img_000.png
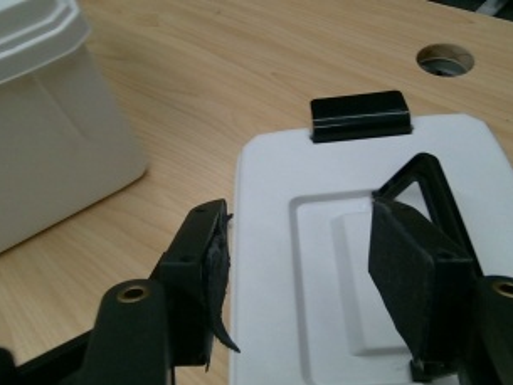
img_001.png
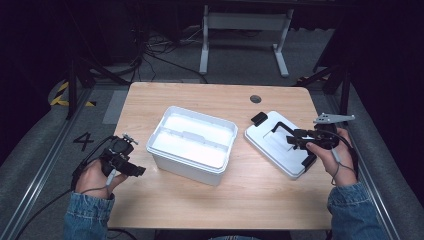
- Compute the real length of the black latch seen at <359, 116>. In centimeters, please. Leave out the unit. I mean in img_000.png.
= 6.3
